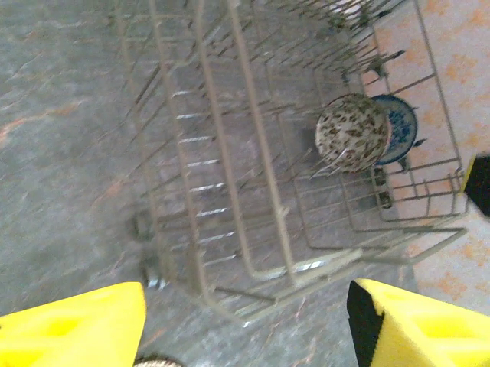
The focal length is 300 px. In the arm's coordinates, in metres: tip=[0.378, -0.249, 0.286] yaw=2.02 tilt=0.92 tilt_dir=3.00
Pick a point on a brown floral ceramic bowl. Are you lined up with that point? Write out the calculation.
Brown floral ceramic bowl: pixel (353, 134)
Going straight down, the gripper lands at: (94, 276)
Offset right in the image: about 0.342 m
Offset up in the image: about 0.212 m
Image right, in the arm's axes = (cos(yaw), sin(yaw)) = (cos(2.02), sin(2.02)) = (-0.434, 0.901)
Image up, in the arm's axes = (-sin(yaw), cos(yaw)) = (-0.901, -0.434)
Move = offset right * image right + offset up * image up = 0.342 * (-0.434, 0.901) + 0.212 * (-0.901, -0.434) = (-0.339, 0.216) m
Goal = tip + move = (0.378, -0.249) + (-0.339, 0.216) = (0.039, -0.033) m
Length of the move = sqrt((-0.339)^2 + 0.216^2) = 0.402 m
Lined up (within 0.02 m)? 0.402 >= 0.02, so no
